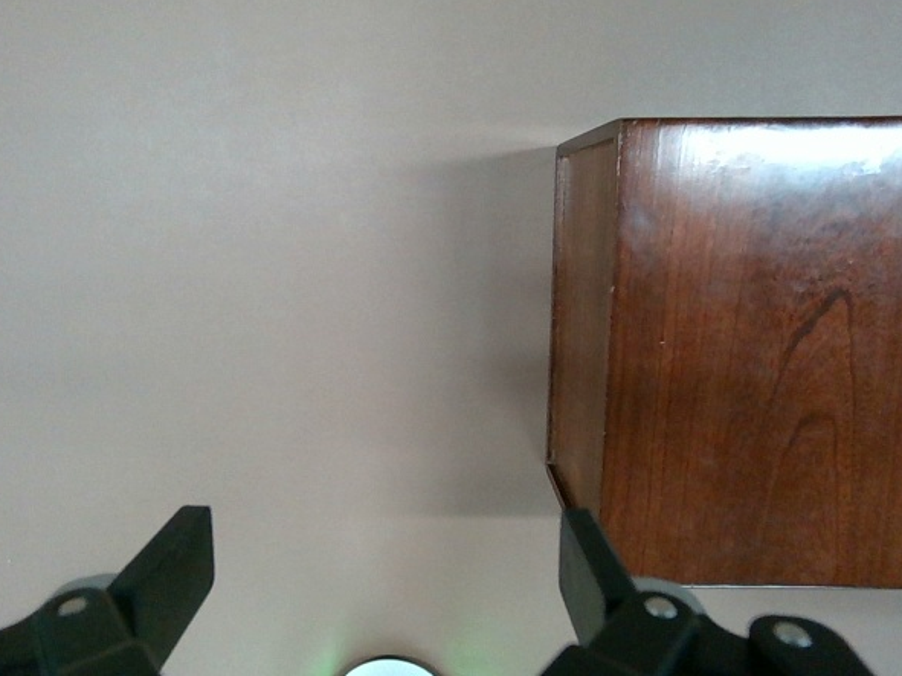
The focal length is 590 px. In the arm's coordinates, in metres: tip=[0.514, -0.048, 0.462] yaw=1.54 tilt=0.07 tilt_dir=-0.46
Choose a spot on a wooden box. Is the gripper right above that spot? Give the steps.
Wooden box: pixel (728, 333)
Going straight down, the gripper lands at: (426, 307)
Offset right in the image ≈ 0.216 m
Offset up in the image ≈ 0.008 m (measured parallel to the ground, though from here the point appears below the landing spot)
Image right, in the arm's axes = (cos(yaw), sin(yaw)) = (cos(1.54), sin(1.54)) = (0.031, 1.000)
Image up, in the arm's axes = (-sin(yaw), cos(yaw)) = (-1.000, 0.031)
Move = offset right × image right + offset up × image up = 0.216 × (0.031, 1.000) + 0.008 × (-1.000, 0.031) = (-0.001, 0.216) m
Goal = tip + move = (0.514, -0.048) + (-0.001, 0.216) = (0.513, 0.168) m
Distance to move = √((-0.001)² + 0.216²) = 0.216 m
Lined up (within 0.02 m)? 0.216 ≥ 0.02, so no
